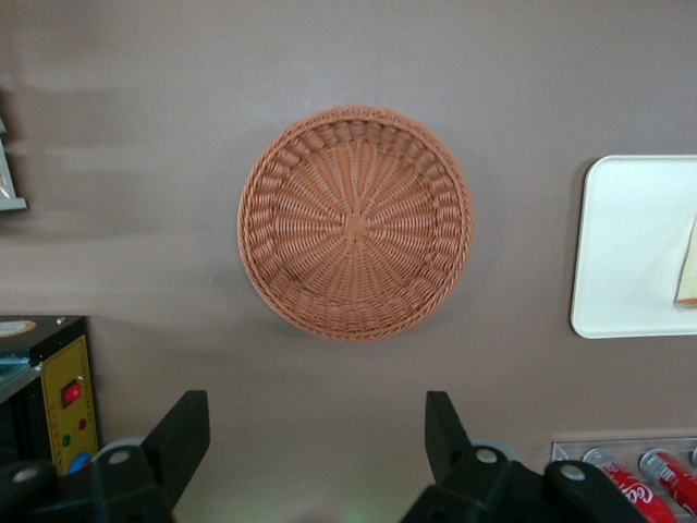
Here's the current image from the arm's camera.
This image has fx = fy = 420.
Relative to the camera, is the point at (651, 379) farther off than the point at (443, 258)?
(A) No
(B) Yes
(B) Yes
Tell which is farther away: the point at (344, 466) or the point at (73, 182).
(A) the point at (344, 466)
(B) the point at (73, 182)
(A) the point at (344, 466)
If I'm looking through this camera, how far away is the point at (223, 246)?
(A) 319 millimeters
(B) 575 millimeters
(B) 575 millimeters
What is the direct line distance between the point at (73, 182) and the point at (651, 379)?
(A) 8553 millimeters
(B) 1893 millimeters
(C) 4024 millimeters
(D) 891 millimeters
(D) 891 millimeters
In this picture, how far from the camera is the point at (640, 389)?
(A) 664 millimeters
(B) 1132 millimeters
(A) 664 millimeters
